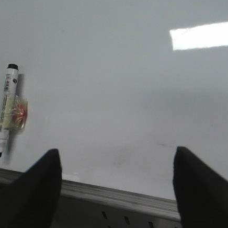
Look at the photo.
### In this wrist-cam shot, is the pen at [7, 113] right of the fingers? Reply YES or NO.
NO

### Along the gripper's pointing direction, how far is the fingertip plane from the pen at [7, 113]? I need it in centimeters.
23.2

